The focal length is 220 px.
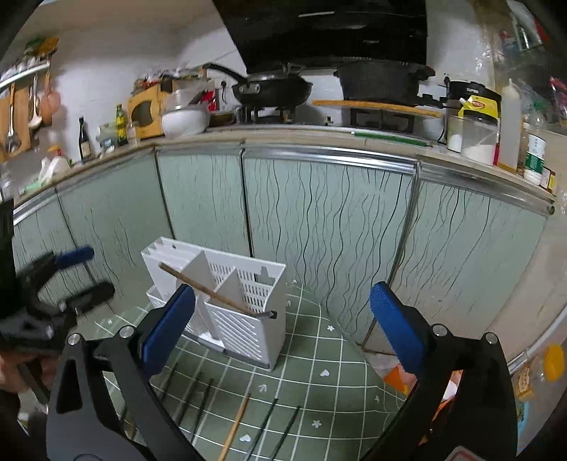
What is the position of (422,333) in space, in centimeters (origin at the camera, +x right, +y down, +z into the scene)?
(5.5, 4.2, 6.4)

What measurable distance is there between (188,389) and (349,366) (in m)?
0.284

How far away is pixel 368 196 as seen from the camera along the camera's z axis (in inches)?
18.49

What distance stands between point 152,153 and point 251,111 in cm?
45.7

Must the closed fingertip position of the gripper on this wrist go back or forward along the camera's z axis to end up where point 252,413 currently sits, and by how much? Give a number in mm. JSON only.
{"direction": "forward", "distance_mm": 115}

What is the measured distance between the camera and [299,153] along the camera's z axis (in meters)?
0.501

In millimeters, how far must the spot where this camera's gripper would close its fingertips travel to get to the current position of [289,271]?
572

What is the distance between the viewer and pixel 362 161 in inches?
17.33

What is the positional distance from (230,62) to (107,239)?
1.143 meters

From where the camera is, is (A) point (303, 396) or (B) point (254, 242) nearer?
(A) point (303, 396)

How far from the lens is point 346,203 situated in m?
0.503

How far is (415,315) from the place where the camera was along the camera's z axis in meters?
0.075

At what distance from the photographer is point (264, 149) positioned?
1.766ft

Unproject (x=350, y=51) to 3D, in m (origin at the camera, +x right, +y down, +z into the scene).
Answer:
(0.302, -0.763, 0.683)

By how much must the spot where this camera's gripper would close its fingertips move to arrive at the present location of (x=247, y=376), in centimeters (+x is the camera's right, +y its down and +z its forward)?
(-5.8, 21.9, 17.6)

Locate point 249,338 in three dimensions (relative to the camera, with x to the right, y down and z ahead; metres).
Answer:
(-0.043, 0.153, 0.267)

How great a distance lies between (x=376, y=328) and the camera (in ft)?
2.056

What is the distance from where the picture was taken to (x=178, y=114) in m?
0.621

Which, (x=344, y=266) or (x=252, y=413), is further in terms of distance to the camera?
(x=344, y=266)

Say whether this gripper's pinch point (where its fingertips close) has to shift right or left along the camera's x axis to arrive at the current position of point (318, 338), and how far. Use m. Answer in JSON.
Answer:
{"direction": "right", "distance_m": 0.070}

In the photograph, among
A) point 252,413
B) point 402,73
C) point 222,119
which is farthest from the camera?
point 222,119

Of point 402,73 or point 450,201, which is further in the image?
point 402,73

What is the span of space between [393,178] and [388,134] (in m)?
0.139

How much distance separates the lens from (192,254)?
31.9cm

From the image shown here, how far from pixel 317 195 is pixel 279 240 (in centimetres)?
19.4

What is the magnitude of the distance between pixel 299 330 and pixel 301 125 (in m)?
0.521

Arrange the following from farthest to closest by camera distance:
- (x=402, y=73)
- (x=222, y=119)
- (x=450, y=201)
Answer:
(x=222, y=119) → (x=402, y=73) → (x=450, y=201)
